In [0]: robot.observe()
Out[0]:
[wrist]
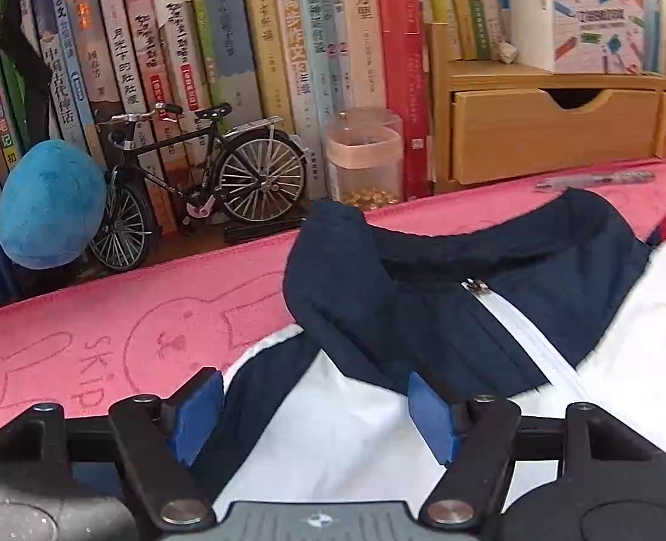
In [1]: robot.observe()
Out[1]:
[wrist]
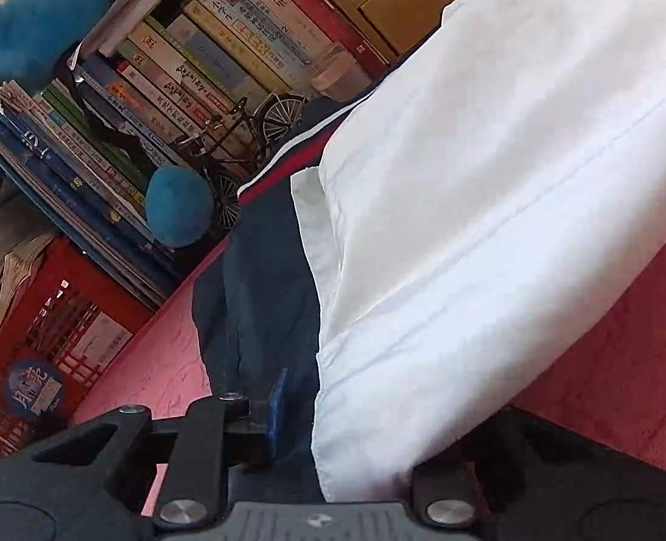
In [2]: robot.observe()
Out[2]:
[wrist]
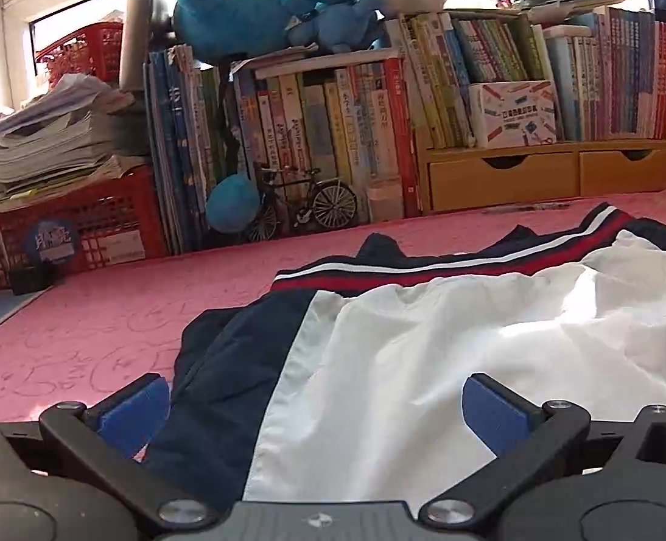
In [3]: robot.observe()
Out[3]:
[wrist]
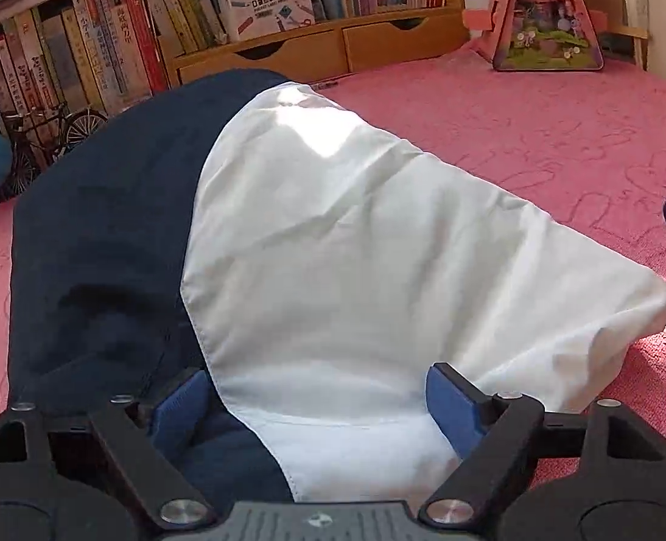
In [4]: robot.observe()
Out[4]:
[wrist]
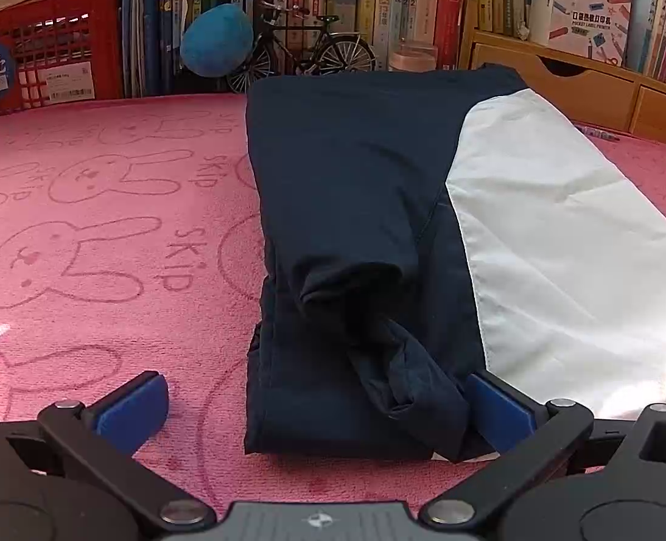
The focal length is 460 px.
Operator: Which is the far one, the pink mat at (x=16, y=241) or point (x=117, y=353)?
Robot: The pink mat at (x=16, y=241).
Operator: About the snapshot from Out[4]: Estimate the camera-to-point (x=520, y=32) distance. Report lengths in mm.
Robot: 463 millimetres.
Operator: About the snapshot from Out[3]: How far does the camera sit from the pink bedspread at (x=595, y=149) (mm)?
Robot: 320 millimetres.
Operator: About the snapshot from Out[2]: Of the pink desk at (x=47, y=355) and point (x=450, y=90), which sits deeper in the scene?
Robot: Point (x=450, y=90).
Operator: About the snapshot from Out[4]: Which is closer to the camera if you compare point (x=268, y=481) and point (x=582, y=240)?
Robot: Point (x=268, y=481).
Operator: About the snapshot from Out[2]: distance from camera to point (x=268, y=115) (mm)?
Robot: 598 millimetres.
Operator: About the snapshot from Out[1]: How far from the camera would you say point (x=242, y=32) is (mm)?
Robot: 423 millimetres.
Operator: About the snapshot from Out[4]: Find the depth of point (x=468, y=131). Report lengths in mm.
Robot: 234 millimetres.
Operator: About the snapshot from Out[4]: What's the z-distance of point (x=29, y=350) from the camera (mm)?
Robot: 156 millimetres.
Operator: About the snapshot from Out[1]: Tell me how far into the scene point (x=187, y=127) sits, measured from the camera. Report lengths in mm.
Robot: 433 millimetres.
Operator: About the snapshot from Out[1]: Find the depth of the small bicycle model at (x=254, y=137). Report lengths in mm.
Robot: 448 millimetres.
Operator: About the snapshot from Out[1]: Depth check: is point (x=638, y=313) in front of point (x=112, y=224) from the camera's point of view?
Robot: Yep.
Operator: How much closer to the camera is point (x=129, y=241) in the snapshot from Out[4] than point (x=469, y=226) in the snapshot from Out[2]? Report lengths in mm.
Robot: 340 millimetres.
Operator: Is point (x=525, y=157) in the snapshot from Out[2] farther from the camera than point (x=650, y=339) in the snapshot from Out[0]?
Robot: Yep.
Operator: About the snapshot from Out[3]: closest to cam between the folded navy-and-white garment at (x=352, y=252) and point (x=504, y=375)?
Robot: Point (x=504, y=375).
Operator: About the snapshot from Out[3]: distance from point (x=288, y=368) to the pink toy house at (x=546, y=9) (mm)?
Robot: 627 millimetres.
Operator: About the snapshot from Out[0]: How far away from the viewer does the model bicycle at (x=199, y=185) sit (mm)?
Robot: 290 millimetres.
